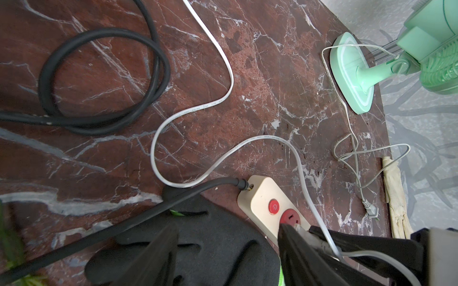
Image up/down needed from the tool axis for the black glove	down
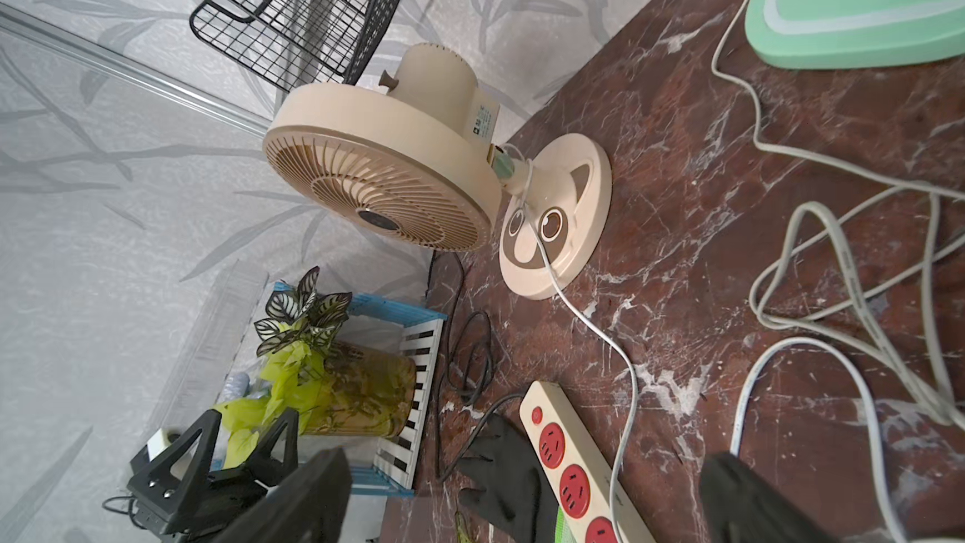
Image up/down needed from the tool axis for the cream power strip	down
